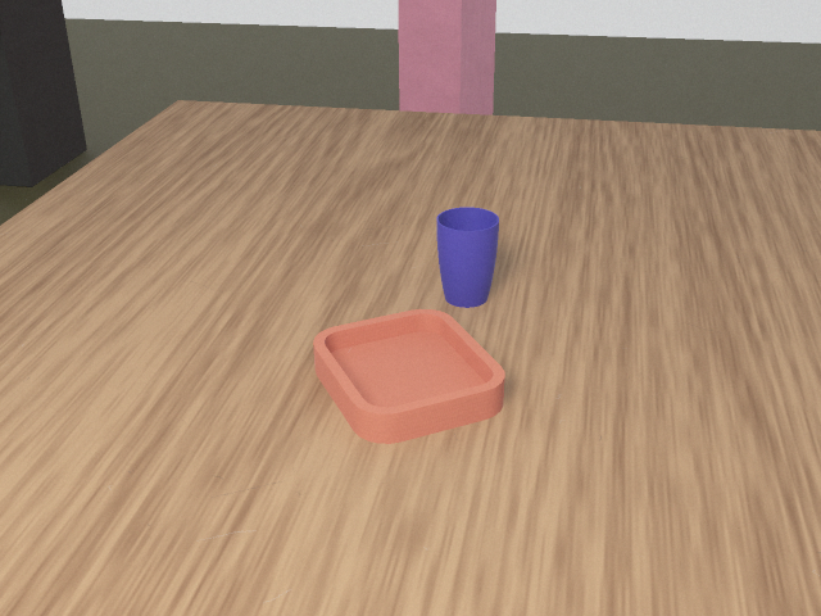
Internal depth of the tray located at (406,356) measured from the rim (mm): 15
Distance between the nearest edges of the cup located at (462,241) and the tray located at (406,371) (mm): 47
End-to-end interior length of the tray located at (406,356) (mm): 106
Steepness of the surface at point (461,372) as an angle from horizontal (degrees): 0
